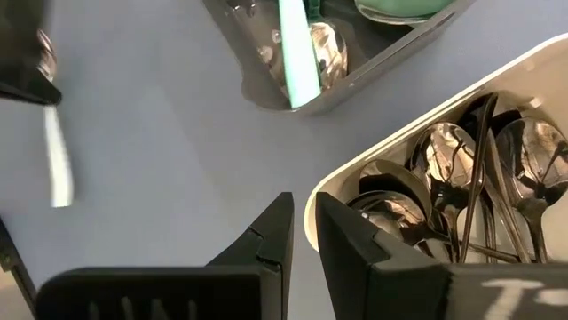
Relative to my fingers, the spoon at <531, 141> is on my right.
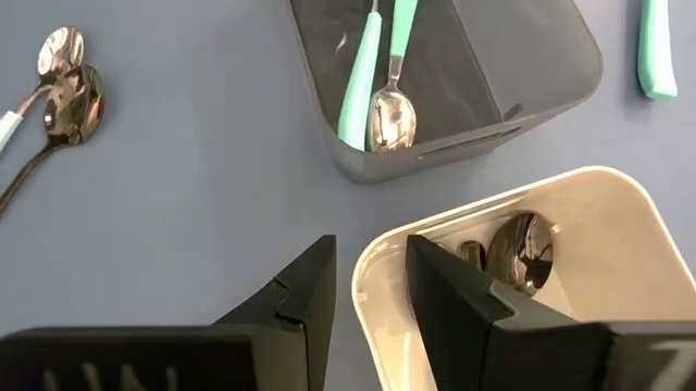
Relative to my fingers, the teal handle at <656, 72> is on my right.
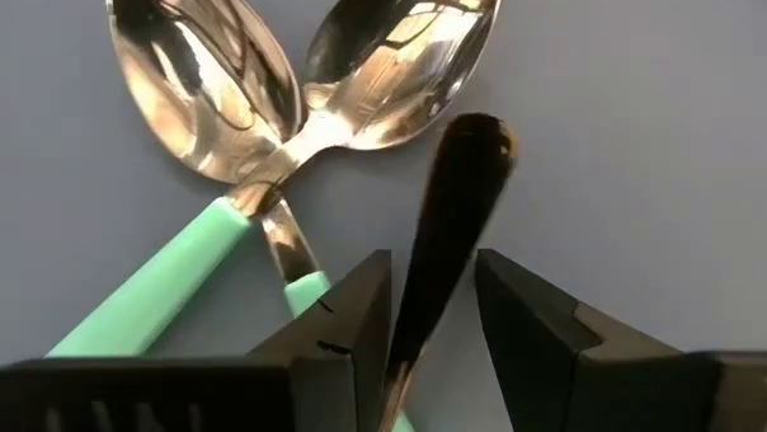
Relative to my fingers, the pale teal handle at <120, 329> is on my left.
